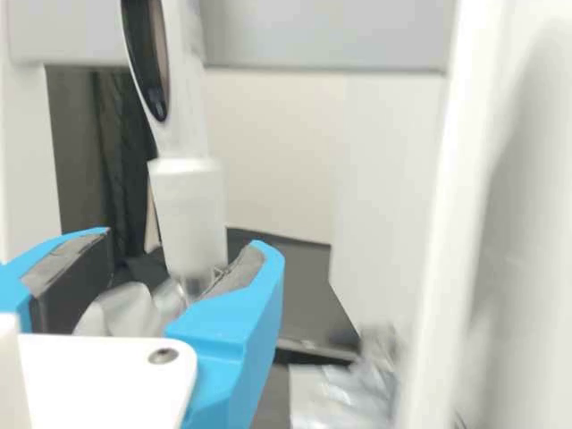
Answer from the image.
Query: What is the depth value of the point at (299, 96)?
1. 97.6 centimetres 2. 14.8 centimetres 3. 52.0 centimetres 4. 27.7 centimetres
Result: 1. 97.6 centimetres
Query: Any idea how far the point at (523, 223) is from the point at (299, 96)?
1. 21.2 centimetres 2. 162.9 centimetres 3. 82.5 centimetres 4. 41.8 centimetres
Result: 3. 82.5 centimetres
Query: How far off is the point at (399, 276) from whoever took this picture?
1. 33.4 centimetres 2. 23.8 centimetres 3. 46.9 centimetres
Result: 1. 33.4 centimetres
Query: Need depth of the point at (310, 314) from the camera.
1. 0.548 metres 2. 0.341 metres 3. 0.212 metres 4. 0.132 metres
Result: 1. 0.548 metres
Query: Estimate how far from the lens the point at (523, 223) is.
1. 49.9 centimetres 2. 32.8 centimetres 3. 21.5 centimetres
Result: 3. 21.5 centimetres
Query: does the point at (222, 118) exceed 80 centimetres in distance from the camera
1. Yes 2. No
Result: 1. Yes
